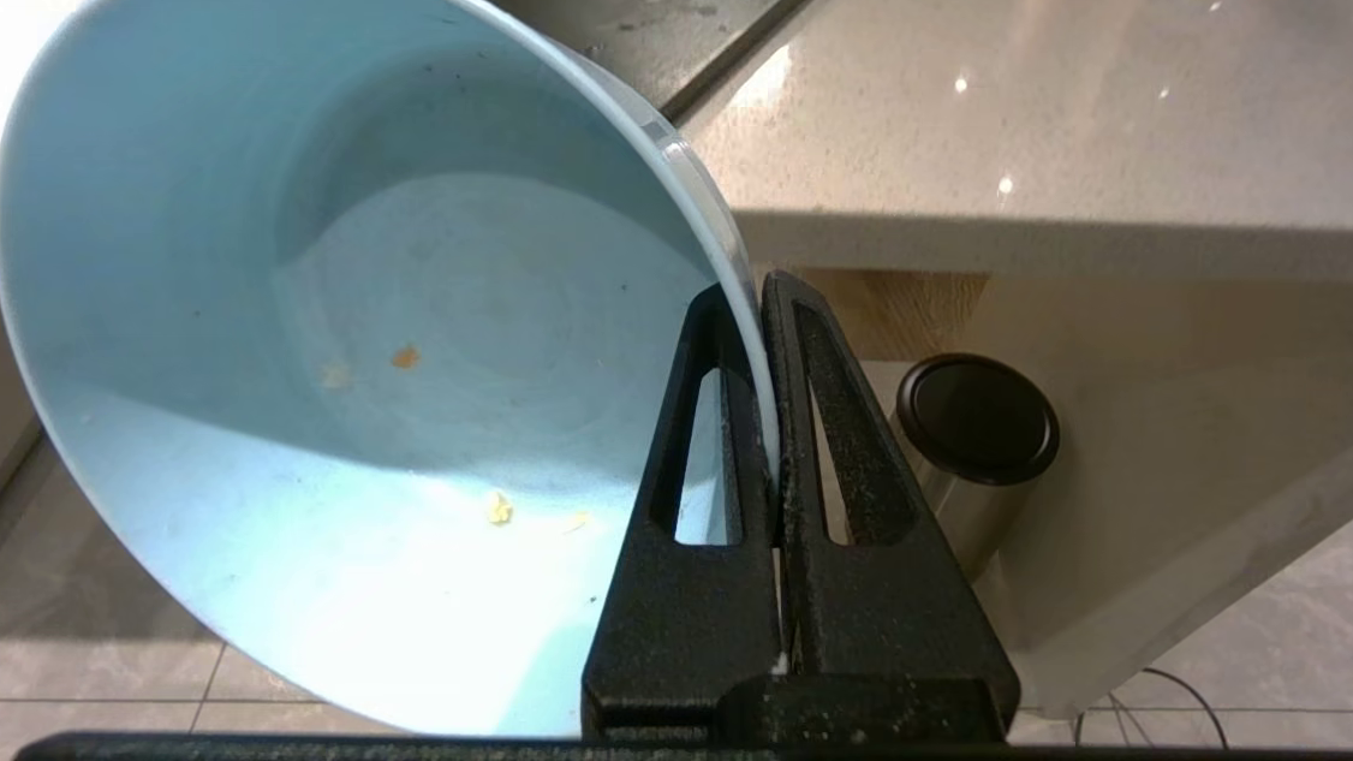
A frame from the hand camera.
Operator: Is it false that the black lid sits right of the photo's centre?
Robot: no
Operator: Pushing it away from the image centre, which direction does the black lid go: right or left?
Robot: right
